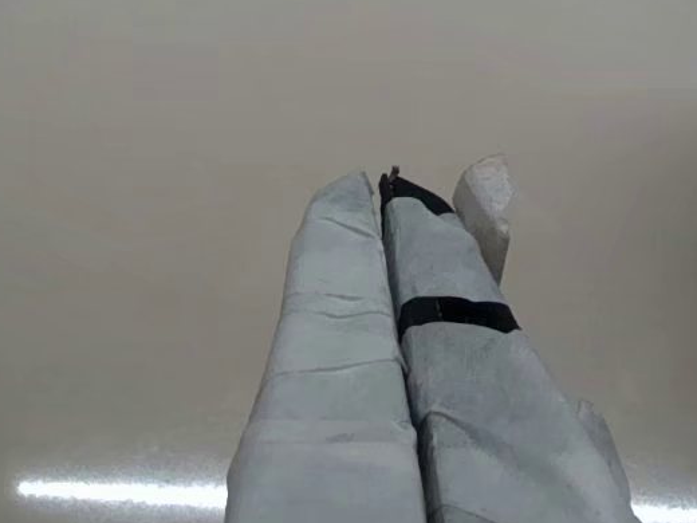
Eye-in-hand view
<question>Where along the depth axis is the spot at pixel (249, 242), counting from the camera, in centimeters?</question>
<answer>About 19.8 cm</answer>
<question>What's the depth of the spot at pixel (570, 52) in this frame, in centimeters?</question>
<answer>About 22.3 cm</answer>
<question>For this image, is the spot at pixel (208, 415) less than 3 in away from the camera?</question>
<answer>No</answer>
